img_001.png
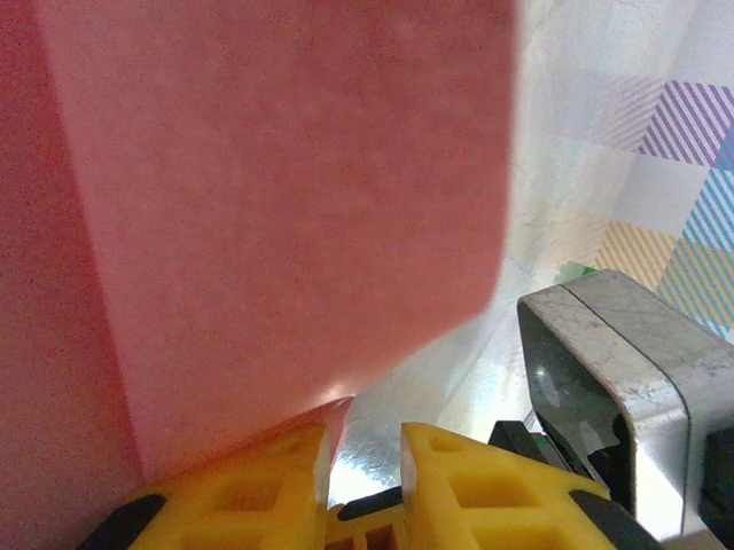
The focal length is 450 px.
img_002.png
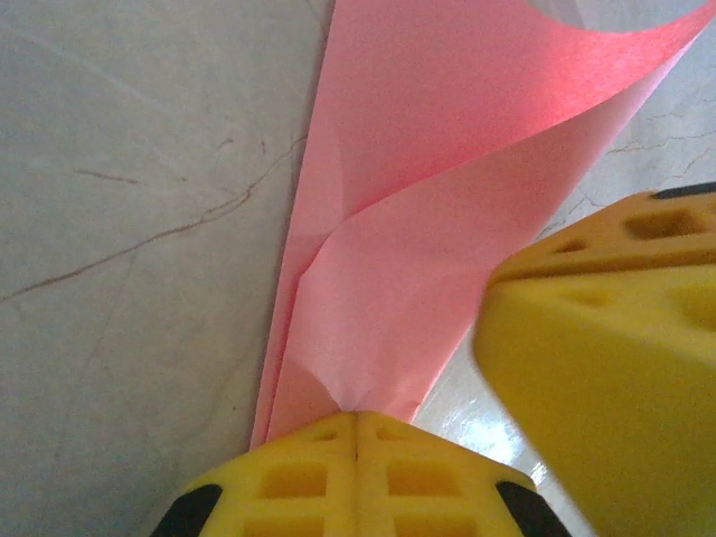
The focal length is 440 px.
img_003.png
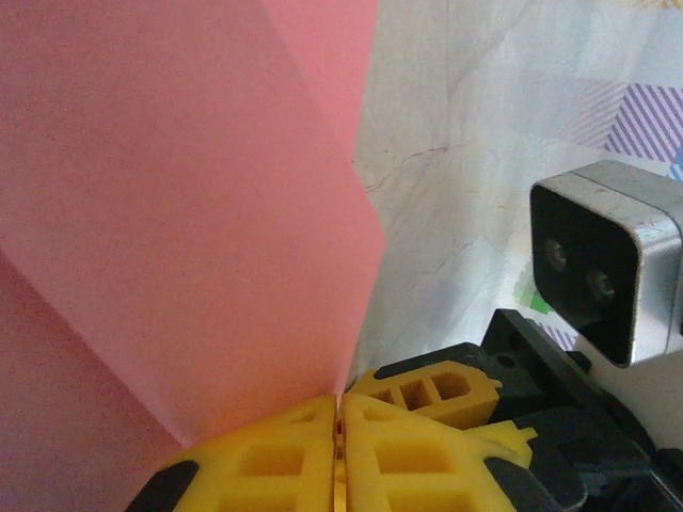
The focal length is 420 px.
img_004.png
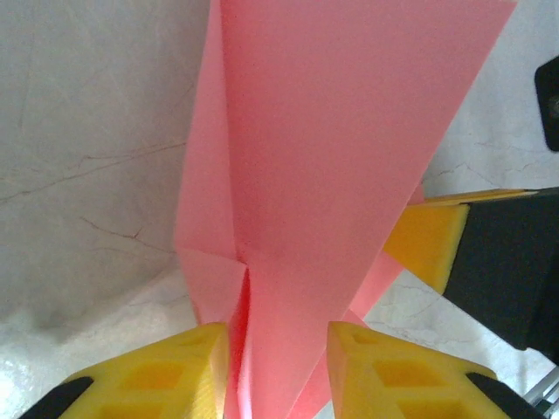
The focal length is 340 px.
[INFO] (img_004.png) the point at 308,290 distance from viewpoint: 12.2 centimetres
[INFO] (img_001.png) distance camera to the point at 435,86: 9.5 centimetres
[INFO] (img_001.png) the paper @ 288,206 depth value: 7.2 centimetres
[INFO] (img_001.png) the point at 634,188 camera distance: 56.5 centimetres
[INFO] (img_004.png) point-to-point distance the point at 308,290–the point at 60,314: 7.8 centimetres
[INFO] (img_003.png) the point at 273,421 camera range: 7.6 centimetres
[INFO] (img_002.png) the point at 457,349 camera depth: 11.3 centimetres
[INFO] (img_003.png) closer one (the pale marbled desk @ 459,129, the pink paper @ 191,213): The pink paper
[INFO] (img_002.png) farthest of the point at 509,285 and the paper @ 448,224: The paper @ 448,224
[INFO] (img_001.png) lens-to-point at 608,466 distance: 9.5 centimetres
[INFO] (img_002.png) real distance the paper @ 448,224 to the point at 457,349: 3.6 centimetres
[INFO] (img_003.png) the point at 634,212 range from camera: 9.4 centimetres
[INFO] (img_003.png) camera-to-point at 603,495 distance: 10.6 centimetres
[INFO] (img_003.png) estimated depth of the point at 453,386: 13.4 centimetres
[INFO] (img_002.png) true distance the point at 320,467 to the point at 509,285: 4.1 centimetres
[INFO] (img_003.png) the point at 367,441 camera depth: 6.8 centimetres
